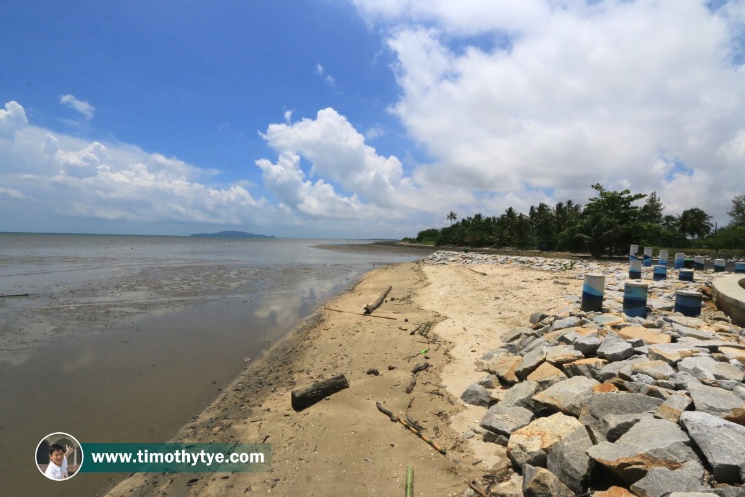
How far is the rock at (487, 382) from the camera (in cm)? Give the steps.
Opposite edges: (476, 383), (499, 383)
True span: about 38.0 cm
Span in the image = 499 - 476 = 23 px
Focal length: about 350 px
Distance from the camera = focal length * true span / span in the image = 350 * 38.0 / 23 = 578.3 cm
